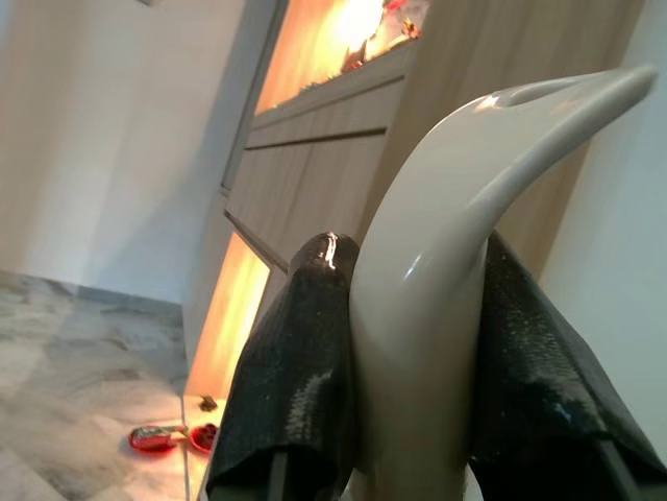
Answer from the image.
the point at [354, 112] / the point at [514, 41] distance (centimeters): 32.0
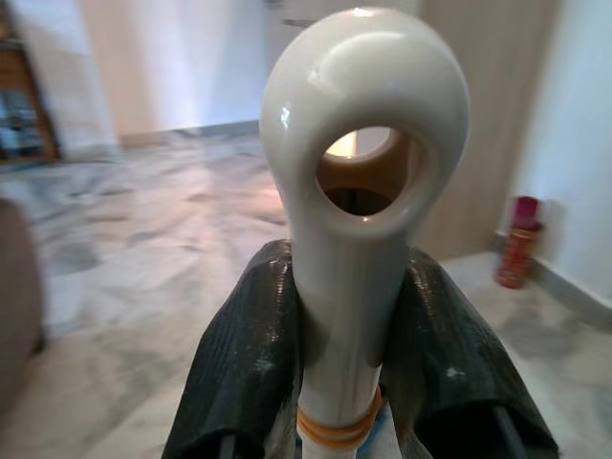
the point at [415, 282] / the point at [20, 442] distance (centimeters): 114.6
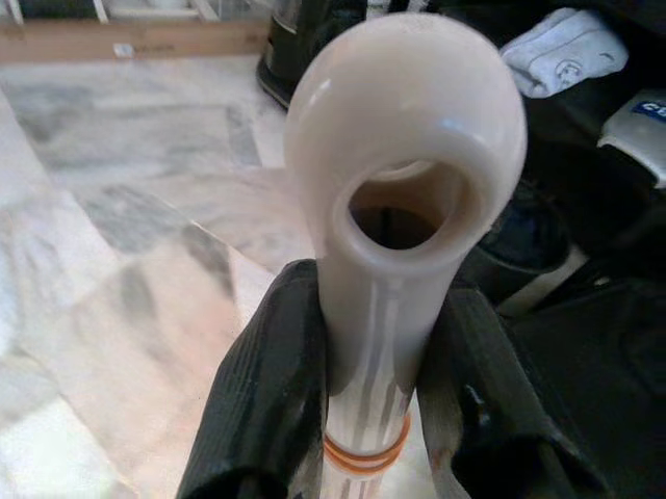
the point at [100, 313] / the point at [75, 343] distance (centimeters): 6.7
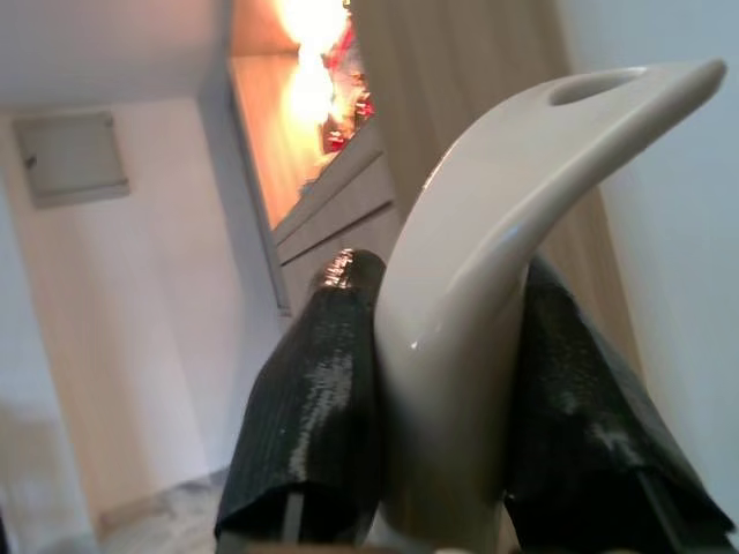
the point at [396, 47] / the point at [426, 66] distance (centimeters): 6.3
